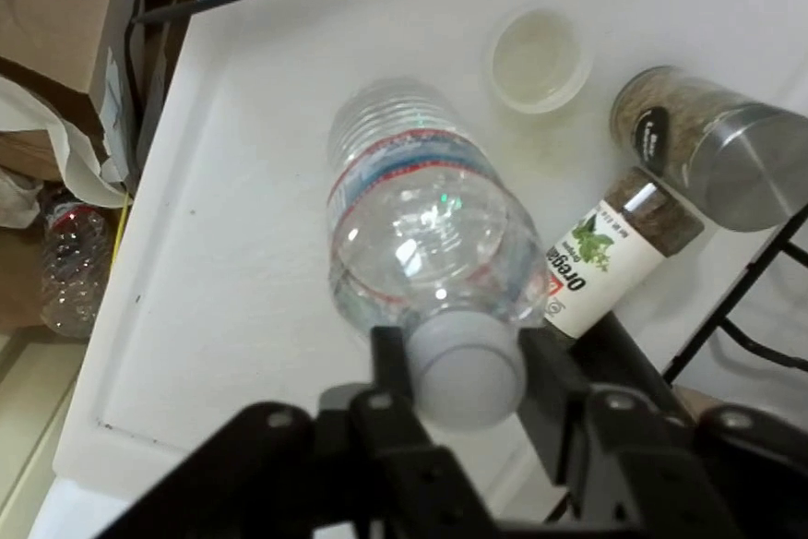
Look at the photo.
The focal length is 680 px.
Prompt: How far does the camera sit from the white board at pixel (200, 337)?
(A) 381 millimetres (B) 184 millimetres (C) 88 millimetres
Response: A

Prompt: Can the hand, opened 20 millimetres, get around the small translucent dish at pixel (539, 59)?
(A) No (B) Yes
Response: A

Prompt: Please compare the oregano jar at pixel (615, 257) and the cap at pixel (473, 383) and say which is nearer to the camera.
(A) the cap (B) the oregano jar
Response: A

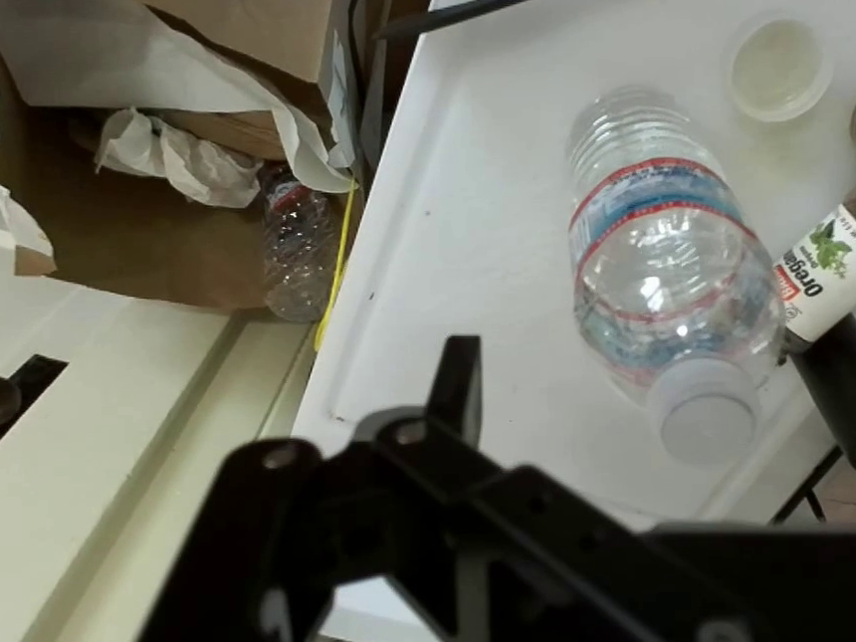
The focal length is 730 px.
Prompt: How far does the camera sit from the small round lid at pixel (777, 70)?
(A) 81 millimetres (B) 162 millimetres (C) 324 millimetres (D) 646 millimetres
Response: C

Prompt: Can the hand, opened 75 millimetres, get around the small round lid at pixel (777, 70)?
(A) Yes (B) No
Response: A

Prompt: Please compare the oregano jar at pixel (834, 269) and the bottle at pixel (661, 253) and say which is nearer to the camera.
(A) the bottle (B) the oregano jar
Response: A

